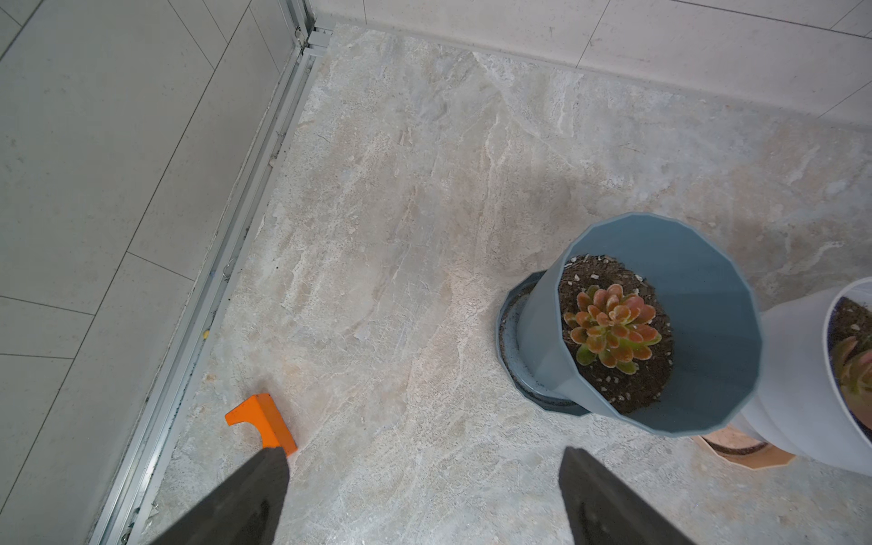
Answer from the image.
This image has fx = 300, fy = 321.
<question>Estimate how far from the lens the orange block is.
[A] 13.6cm
[B] 26.4cm
[C] 51.0cm
[D] 98.7cm</question>
<answer>B</answer>
<question>Left or right: which way must the jaws travel to line up with the succulent at (613, 334)?
[A] left
[B] right</question>
<answer>B</answer>
<question>my fingertips and the blue-grey pot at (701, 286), less than 15cm apart?
[A] Yes
[B] No</question>
<answer>B</answer>
<question>side-to-side offset of the orange block from fingertips
[A] 14.5cm right
[B] 14.5cm left</question>
<answer>B</answer>
<question>if the hand moves 5.3cm straight ahead, does it still fall short of the succulent at (613, 334)
[A] Yes
[B] No</question>
<answer>A</answer>
